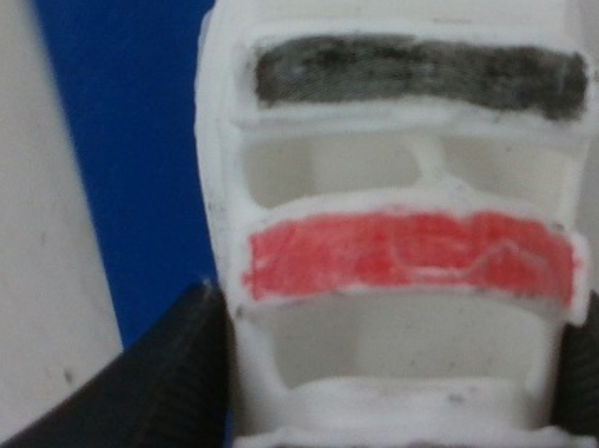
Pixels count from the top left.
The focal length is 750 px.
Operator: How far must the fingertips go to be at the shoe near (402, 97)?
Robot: Approx. 48 mm.
